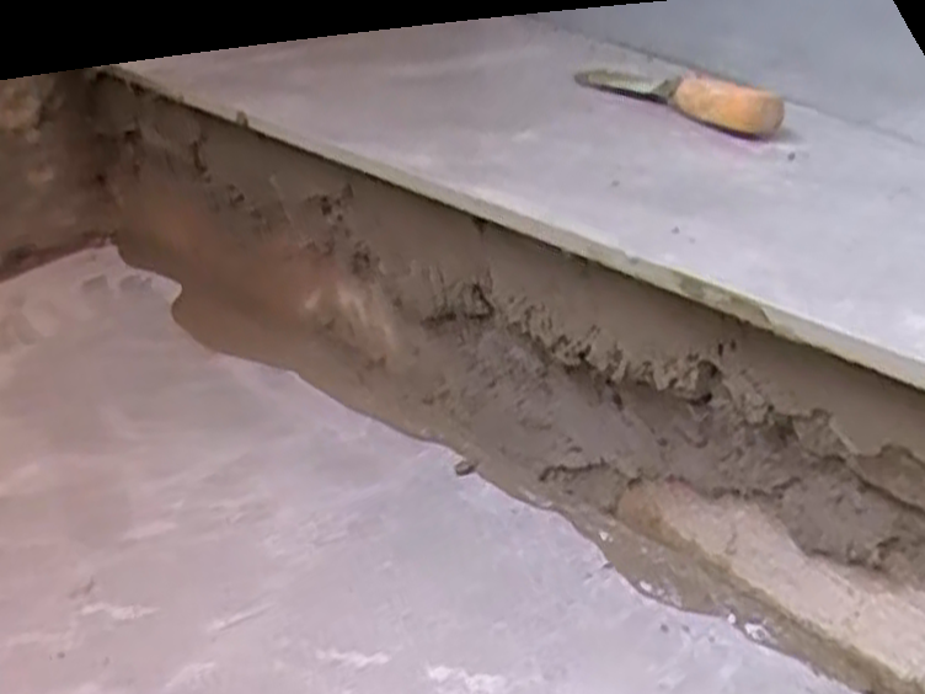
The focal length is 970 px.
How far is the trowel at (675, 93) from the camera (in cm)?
52.5
